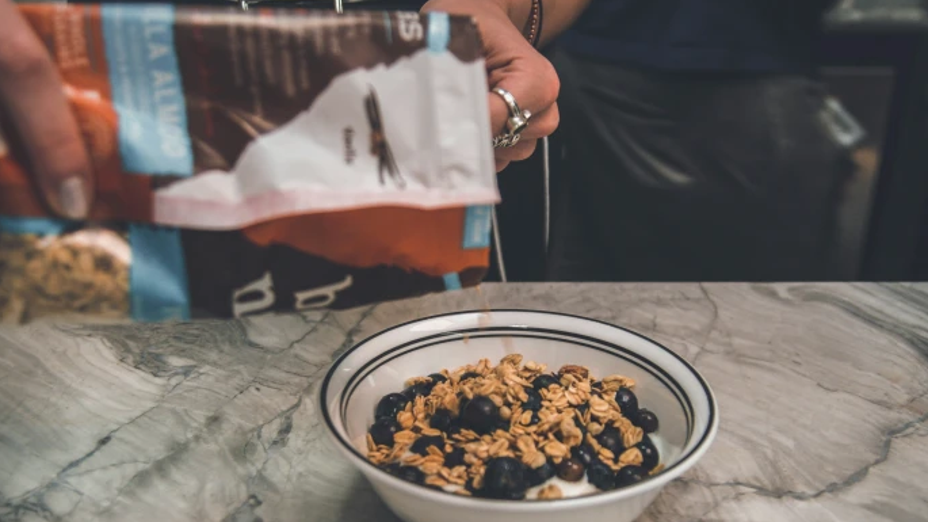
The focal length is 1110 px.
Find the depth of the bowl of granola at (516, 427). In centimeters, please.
43.8 cm
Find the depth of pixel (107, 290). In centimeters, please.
36.9 cm
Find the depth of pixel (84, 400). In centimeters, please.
51.6 cm
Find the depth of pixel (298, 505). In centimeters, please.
45.0 cm
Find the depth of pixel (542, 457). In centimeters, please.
42.3 cm
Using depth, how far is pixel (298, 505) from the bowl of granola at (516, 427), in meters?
0.094 m
